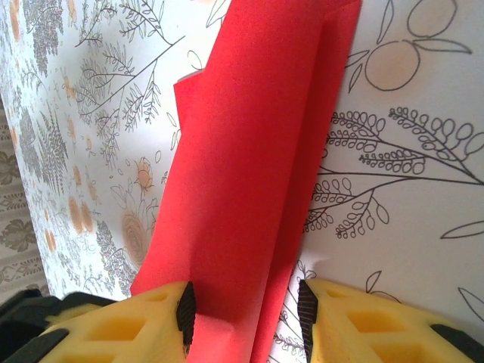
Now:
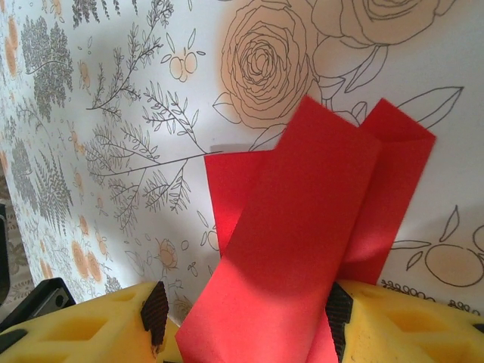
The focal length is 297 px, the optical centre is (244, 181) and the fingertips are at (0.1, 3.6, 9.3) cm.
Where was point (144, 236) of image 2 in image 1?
[124, 163]
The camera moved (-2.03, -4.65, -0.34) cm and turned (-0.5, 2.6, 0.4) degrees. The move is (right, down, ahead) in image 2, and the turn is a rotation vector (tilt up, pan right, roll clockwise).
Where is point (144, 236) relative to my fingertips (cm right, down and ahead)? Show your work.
In image 1: (124, 163)
Lens distortion: small
With the camera's turn undone = (124, 163) rotated by (0.5, -2.6, -0.4) degrees = (108, 161)
Disparity in y = 161 - 236 = -75 px
Pixels from centre = 161 - 181 = -20 px
Depth = (focal length * move down - pixels from centre * move ahead) / disparity = (297 * (-4.65) - (-20) * (-0.34)) / (-75) = (-1381.05 - 6.8) / (-75) = -1387.85 / (-75) = 18.5 cm
Right of the camera = (x - centre x) * depth / focal length = (144 - 244) * 18.5 / 297 = -6.2 cm
Down from the camera = (y - centre y) * depth / focal length = (236 - 181) * 18.5 / 297 = 3.4 cm
From the fingertips = (right, down, depth) - fingertips = (-6.2, 3.4, 18.5) - (0.1, 3.6, 9.3) = (-6.3, -0.2, 9.2) cm
If I closed now, would that point be between the fingertips? no
